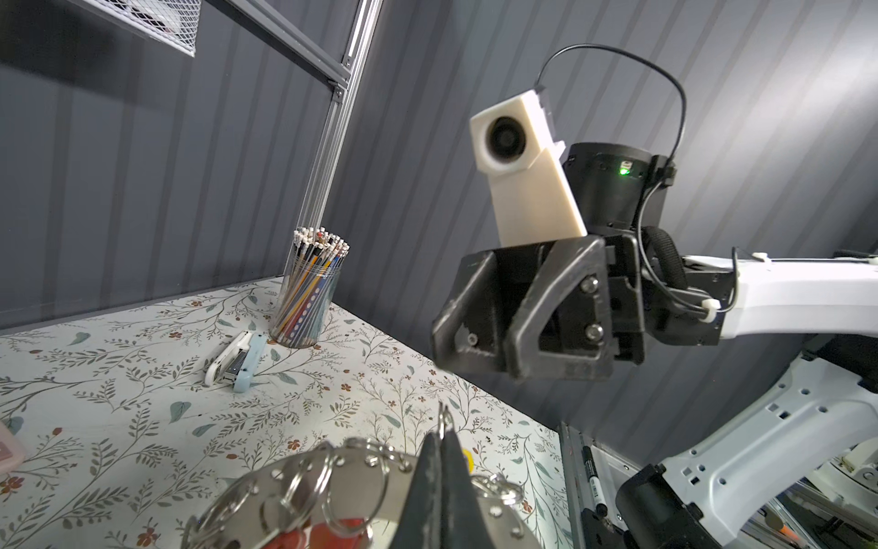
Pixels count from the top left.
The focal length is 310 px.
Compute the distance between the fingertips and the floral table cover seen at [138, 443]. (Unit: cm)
38.7
